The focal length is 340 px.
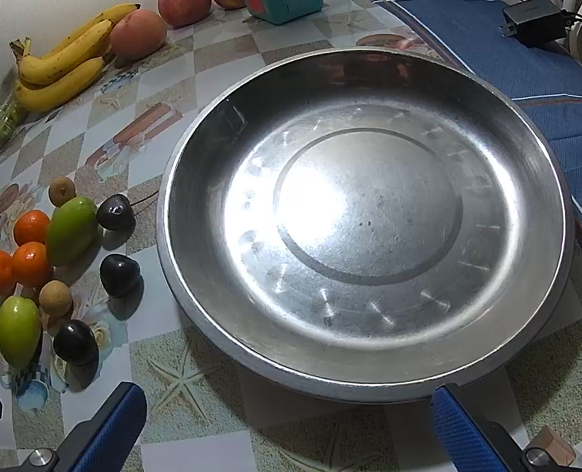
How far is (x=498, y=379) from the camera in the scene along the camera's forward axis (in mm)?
132

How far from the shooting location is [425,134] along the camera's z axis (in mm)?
215

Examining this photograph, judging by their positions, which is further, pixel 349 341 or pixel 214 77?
pixel 214 77

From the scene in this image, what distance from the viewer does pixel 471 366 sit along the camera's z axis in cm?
11.3

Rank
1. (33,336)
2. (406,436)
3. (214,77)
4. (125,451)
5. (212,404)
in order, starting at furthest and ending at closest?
(214,77) > (33,336) > (212,404) > (406,436) > (125,451)

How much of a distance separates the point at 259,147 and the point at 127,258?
11.7 cm

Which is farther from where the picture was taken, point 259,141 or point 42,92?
point 42,92

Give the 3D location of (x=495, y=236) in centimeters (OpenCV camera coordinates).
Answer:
(11.8, -0.4, 16.9)

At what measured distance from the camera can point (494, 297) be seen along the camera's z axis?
0.151 meters

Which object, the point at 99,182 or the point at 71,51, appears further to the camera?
the point at 71,51

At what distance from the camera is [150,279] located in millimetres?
199

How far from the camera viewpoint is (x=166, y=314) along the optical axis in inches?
7.29

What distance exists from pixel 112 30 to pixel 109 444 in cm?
45.8

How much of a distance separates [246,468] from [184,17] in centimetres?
49.7

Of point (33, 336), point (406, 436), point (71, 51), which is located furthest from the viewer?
point (71, 51)

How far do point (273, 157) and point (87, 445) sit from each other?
0.200m

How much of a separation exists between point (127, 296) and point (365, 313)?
148mm

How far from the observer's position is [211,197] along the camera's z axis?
0.683 feet

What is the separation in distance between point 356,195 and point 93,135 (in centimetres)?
27.6

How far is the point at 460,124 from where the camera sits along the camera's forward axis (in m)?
0.209

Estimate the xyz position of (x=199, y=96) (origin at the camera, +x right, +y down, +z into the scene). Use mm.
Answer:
(-81, -129, 280)

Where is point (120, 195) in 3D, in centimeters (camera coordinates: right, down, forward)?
(-12.3, -3.3, 22.2)

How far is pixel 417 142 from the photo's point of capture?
0.697 ft
